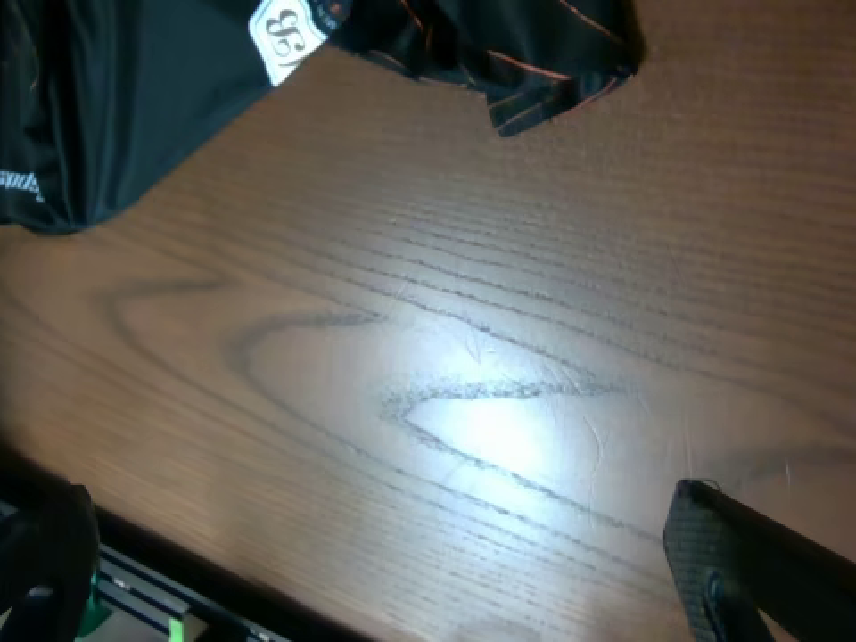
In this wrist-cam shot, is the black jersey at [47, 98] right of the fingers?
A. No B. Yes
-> A
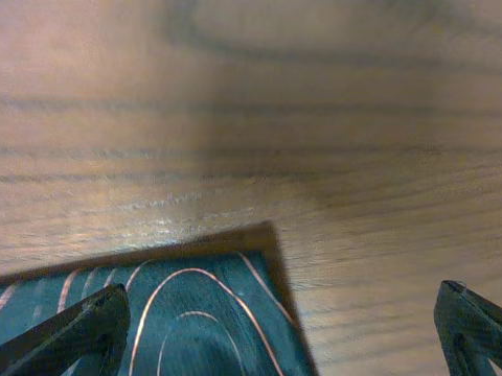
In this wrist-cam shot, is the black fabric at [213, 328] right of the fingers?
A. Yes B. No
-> B
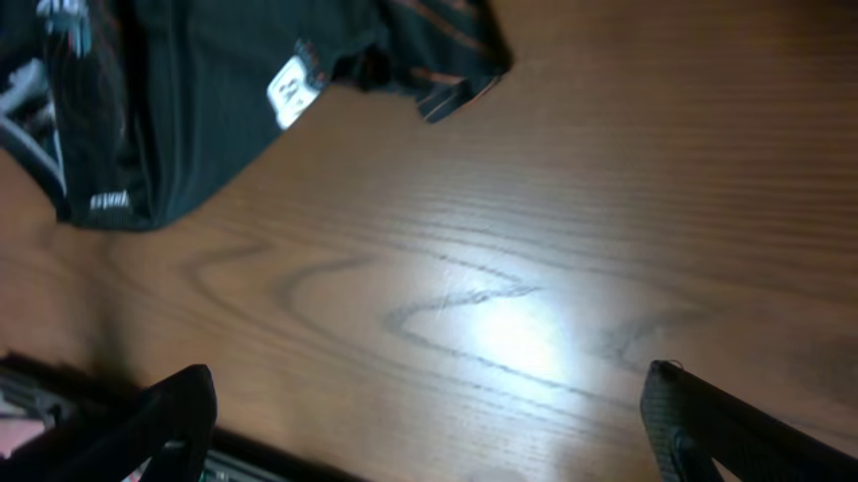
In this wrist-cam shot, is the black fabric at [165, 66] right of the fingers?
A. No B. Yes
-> A
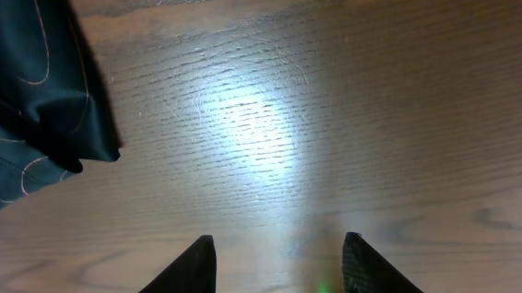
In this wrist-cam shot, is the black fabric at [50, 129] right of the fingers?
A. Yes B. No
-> B
